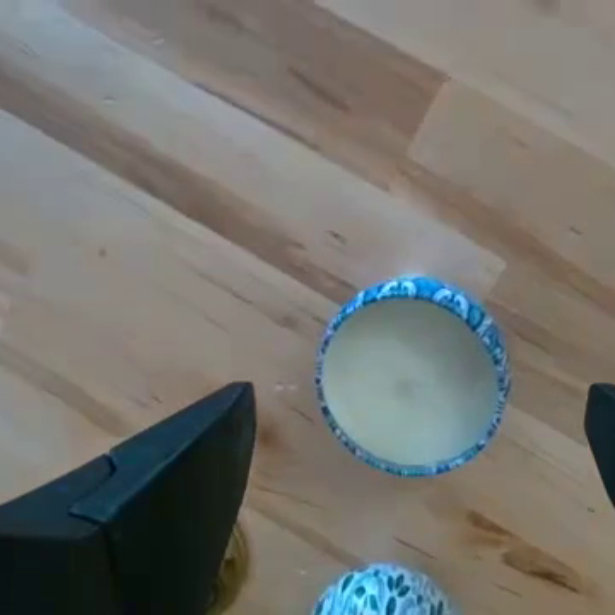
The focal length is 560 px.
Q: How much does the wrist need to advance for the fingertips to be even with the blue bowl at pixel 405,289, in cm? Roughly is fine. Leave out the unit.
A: 7
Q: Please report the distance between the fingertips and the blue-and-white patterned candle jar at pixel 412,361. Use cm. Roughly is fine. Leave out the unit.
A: 6
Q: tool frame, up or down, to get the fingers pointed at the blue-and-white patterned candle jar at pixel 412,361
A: down
